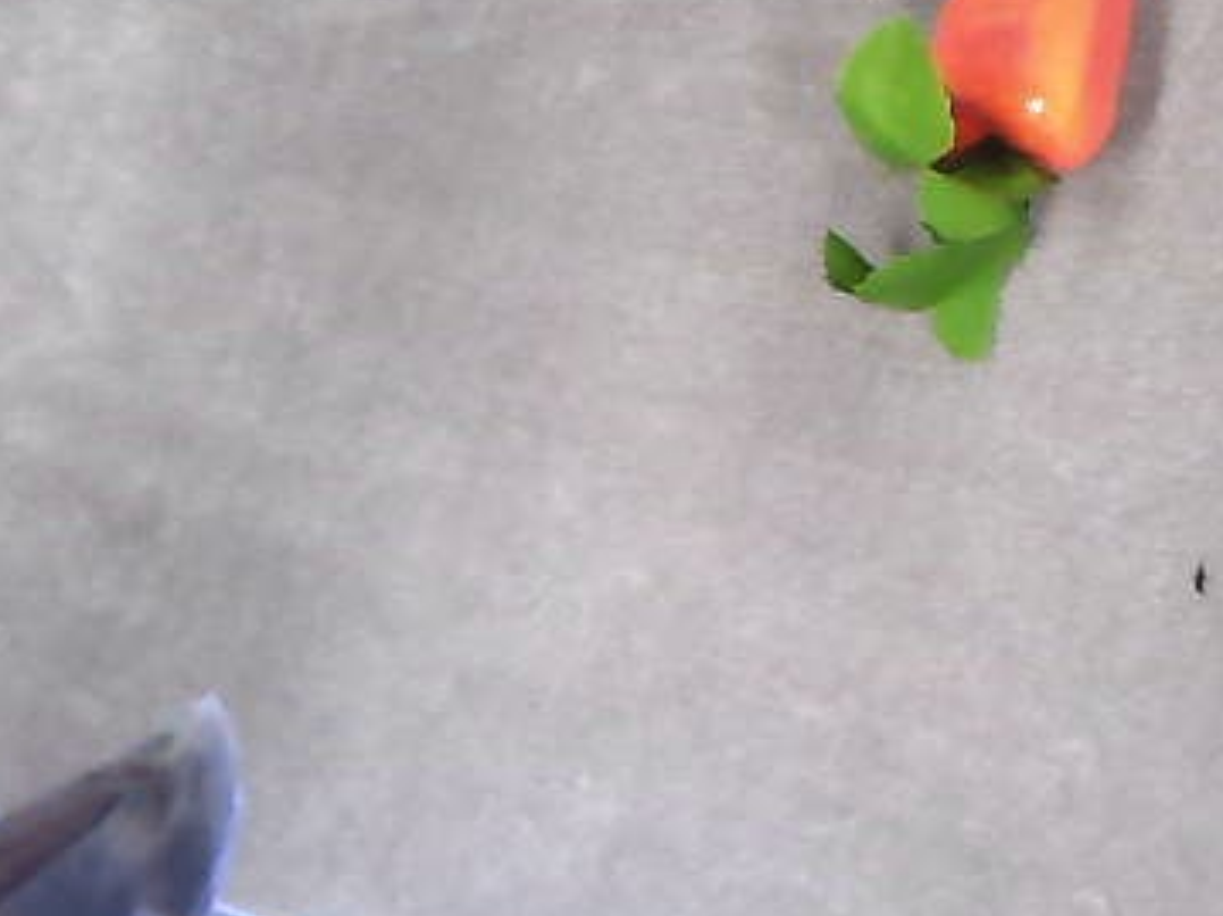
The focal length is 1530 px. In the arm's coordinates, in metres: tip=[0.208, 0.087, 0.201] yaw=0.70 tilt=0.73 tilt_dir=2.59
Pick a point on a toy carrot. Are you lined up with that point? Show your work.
Toy carrot: at (1023, 73)
Spot straight below the gripper: (1019, 882)
Gap right in the image ≈ 0.012 m
Gap up in the image ≈ 0.157 m
Image right, in the arm's axes = (cos(yaw), sin(yaw)) = (cos(0.70), sin(0.70)) = (0.765, 0.644)
Image up, in the arm's axes = (-sin(yaw), cos(yaw)) = (-0.644, 0.765)
Move = gap right × image right + gap up × image up = 0.012 × (0.765, 0.644) + 0.157 × (-0.644, 0.765) = (-0.092, 0.128) m
Target = tip + move = (0.208, 0.087) + (-0.092, 0.128) = (0.116, 0.215) m
Distance to move = √((-0.092)² + 0.128²) = 0.158 m
Lined up (within 0.02 m)? 0.158 ≥ 0.02, so no
